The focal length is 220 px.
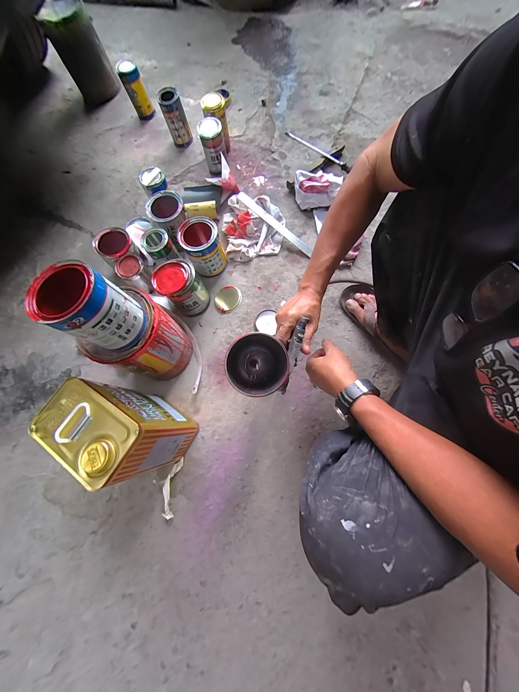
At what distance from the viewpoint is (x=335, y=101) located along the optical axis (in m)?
0.812

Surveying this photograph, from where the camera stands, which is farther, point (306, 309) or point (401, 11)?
point (401, 11)

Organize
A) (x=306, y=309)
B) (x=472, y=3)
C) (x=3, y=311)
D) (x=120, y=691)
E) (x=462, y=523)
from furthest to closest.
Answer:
(x=472, y=3) → (x=3, y=311) → (x=120, y=691) → (x=306, y=309) → (x=462, y=523)

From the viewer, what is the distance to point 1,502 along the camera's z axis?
0.547 metres

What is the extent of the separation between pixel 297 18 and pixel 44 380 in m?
1.670

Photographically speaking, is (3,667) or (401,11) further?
(401,11)

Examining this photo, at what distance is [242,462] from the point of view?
54.9 cm

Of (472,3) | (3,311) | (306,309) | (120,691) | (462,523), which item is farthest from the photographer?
(472,3)

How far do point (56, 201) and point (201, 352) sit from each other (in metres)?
0.725

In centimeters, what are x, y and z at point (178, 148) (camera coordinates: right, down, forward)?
(-28.3, -68.7, 78.3)

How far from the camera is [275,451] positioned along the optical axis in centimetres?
55.6

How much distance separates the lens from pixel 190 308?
1.986 feet

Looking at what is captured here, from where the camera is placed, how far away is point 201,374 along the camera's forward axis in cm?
59.5

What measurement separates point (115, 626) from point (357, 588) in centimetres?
60.5

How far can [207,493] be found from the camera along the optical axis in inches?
20.78

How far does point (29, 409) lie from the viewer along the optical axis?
0.597 meters

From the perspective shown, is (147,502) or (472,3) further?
(472,3)

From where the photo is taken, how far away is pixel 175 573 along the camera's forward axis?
49.5 centimetres

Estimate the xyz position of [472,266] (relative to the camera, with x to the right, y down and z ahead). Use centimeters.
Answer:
(19.6, -7.3, 20.7)

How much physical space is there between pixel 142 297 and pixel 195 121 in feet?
2.553

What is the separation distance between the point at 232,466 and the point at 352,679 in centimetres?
47.9

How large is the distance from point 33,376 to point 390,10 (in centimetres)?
182.8

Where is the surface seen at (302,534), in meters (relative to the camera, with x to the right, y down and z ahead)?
(0.047, 0.206, 0.246)
